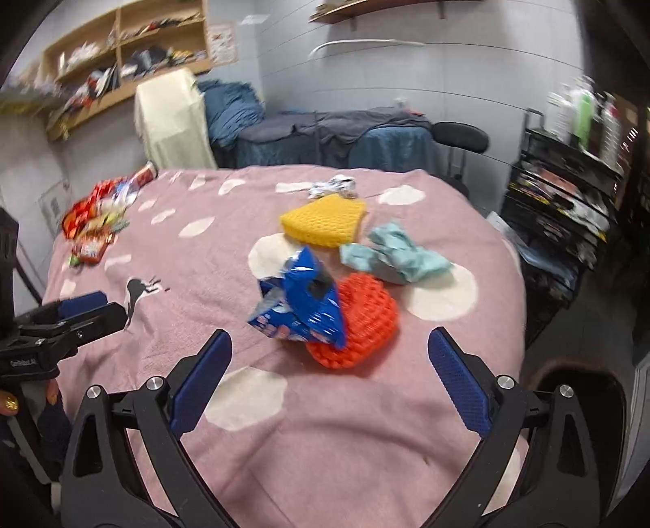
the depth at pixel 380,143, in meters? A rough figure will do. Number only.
0.89
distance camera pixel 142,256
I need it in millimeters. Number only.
352
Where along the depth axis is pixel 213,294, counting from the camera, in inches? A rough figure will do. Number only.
10
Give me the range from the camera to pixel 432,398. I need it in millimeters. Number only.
130
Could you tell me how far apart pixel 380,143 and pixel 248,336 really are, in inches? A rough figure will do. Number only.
35
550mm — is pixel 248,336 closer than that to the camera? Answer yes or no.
yes
